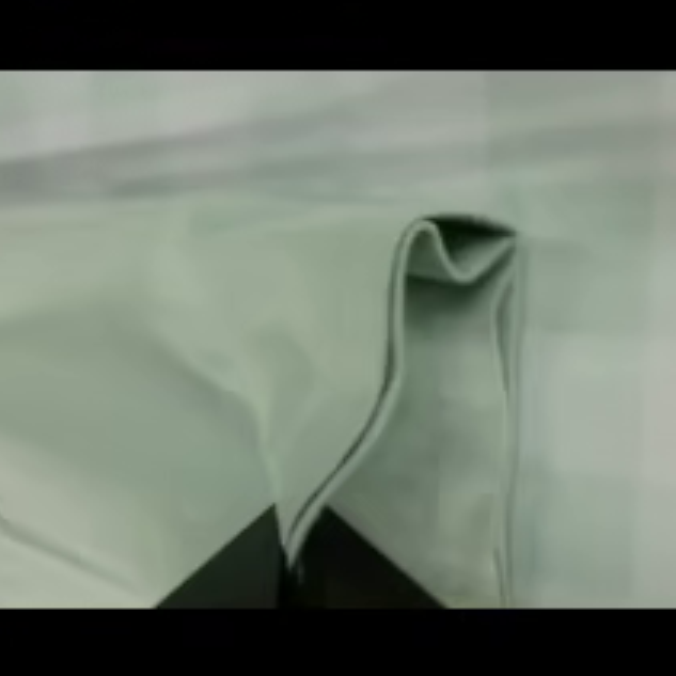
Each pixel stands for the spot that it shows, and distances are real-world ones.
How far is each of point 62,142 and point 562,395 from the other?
21.5 cm

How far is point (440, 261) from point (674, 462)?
0.080 metres

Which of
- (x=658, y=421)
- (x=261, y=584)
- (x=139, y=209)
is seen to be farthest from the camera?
(x=139, y=209)

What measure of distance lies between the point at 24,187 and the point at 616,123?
0.245m

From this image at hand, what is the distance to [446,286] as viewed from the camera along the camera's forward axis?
0.698ft

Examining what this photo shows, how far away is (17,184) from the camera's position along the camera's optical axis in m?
0.319

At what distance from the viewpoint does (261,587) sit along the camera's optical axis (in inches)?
5.36

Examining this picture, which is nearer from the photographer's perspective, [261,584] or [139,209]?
[261,584]

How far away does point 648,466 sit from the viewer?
0.198m

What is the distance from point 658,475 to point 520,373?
4.4cm

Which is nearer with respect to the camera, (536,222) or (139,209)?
(536,222)

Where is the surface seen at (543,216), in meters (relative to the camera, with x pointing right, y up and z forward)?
(0.052, 0.031, 0.193)

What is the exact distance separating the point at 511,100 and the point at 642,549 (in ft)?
0.413

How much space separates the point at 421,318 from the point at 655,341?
0.062 metres

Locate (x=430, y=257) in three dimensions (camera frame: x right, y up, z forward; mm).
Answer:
(26, 22, 208)

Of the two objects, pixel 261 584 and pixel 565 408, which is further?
pixel 565 408

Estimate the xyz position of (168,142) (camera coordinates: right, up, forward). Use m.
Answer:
(-0.060, 0.069, 0.260)

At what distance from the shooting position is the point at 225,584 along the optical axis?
0.136 meters

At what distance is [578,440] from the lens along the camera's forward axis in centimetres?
20.7

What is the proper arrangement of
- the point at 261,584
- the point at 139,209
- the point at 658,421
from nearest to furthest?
1. the point at 261,584
2. the point at 658,421
3. the point at 139,209

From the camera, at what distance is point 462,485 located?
0.224m

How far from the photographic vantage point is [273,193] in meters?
0.239

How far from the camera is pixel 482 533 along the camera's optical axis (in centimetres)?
22.5
